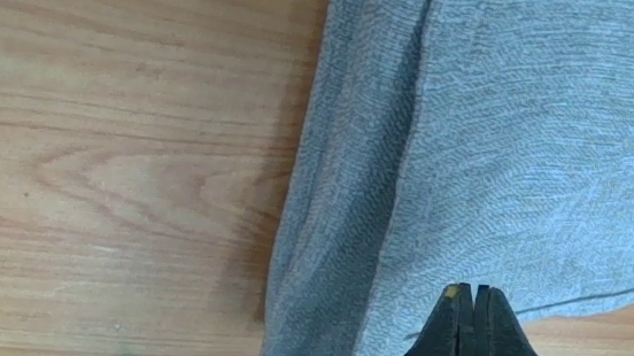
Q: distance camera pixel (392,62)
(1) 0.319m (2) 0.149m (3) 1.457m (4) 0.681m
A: (2)
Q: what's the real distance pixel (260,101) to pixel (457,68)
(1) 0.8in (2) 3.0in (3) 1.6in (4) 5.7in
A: (3)
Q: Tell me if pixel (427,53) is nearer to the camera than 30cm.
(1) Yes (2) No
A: (1)
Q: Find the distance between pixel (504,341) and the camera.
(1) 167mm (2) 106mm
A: (2)
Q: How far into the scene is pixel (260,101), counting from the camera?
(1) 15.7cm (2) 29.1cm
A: (1)
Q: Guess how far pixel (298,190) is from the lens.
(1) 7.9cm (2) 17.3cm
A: (2)
